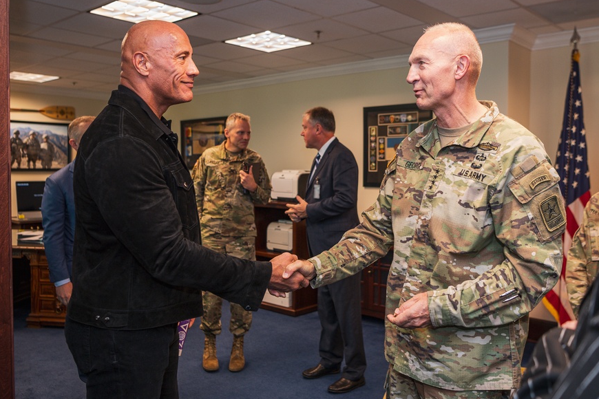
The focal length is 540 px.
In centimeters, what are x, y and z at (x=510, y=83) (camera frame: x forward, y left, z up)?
(488, -192, 106)

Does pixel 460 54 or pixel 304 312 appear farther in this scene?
pixel 304 312

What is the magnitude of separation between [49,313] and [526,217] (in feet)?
15.7

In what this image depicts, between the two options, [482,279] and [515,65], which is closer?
[482,279]

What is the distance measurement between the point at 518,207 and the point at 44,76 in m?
7.96

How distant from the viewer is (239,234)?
4086 millimetres

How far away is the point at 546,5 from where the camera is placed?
4.08 metres

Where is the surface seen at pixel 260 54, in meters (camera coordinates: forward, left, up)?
(5.84, 0.42, 1.57)

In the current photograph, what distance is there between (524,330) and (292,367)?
106 inches

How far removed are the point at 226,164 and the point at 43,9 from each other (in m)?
1.95

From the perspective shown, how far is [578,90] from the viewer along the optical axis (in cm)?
458

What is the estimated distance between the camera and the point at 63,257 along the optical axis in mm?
2930

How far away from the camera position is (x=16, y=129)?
8.73 meters

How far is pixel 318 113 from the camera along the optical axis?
3.92 metres

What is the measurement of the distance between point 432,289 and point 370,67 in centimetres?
491

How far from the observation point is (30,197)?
7.08 m

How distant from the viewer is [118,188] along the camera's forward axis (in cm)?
151

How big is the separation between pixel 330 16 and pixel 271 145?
121 inches

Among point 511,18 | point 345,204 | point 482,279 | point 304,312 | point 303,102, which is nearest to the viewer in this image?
point 482,279

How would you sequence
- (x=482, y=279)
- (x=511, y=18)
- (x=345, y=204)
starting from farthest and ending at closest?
(x=511, y=18) → (x=345, y=204) → (x=482, y=279)

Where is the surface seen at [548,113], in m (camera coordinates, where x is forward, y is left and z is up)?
(5.11, -2.38, 0.82)

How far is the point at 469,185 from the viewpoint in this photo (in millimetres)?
1490

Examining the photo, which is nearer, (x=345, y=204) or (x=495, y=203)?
(x=495, y=203)
